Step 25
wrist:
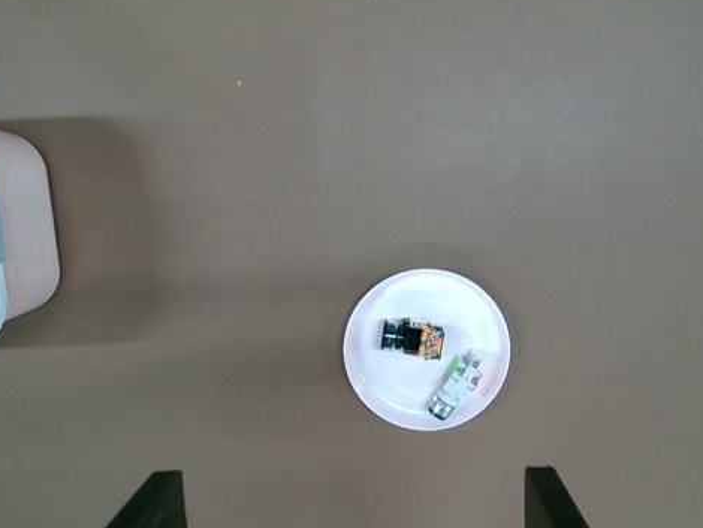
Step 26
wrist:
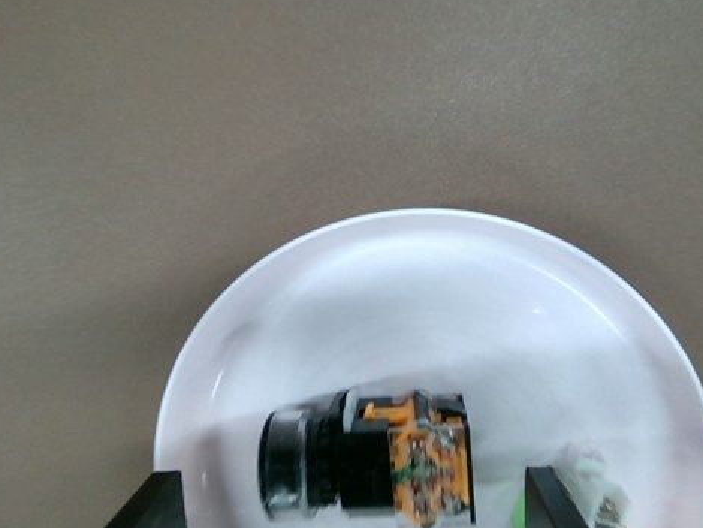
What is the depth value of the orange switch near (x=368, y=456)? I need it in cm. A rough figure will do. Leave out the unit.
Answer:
18
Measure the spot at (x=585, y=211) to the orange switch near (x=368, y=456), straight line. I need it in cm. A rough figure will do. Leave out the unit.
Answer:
11
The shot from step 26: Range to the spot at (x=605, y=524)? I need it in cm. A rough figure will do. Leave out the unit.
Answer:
17
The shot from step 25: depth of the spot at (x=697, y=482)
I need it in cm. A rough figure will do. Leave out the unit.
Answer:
64
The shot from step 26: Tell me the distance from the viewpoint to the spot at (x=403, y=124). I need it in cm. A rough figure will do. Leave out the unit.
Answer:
19
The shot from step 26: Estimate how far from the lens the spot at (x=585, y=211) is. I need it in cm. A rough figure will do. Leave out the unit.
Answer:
18
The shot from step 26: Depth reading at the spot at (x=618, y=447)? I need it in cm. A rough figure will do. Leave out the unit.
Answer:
19
